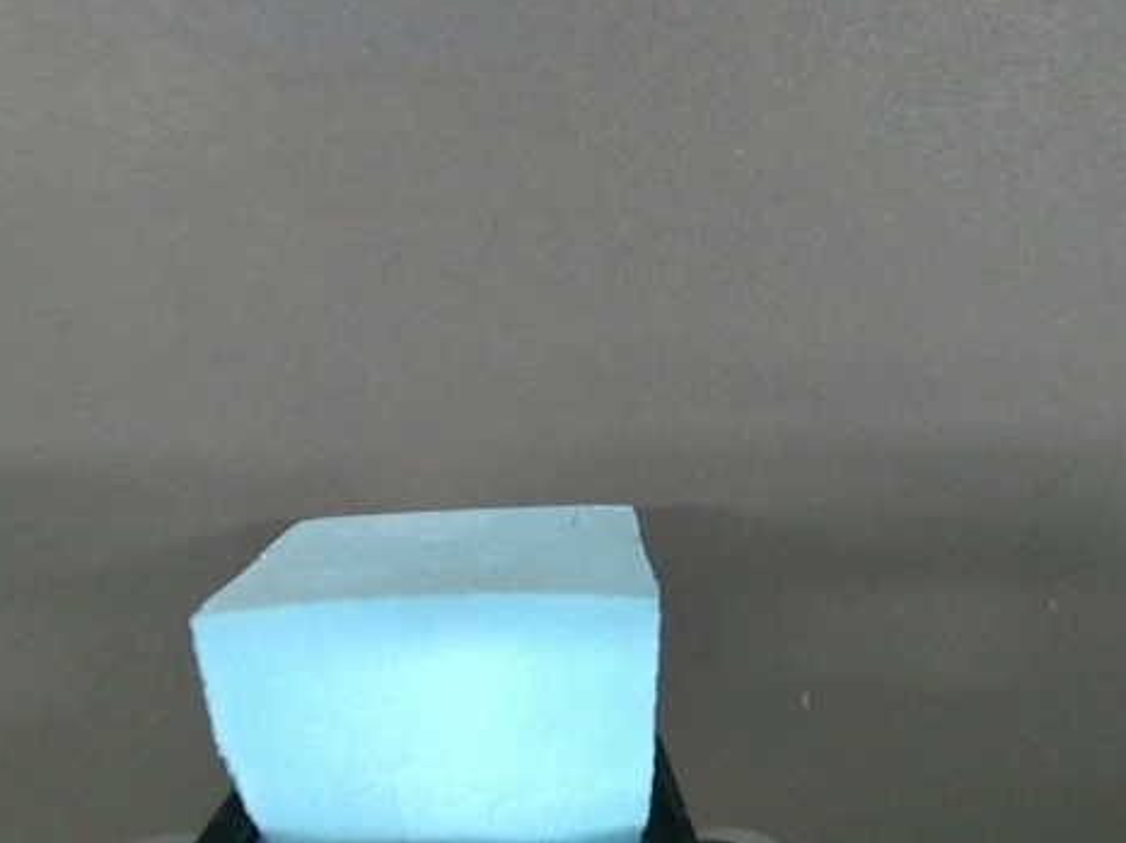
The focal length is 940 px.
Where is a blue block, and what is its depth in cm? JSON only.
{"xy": [433, 682], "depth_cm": 12.0}
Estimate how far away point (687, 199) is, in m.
0.19
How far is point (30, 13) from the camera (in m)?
0.18
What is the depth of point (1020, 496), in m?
0.21
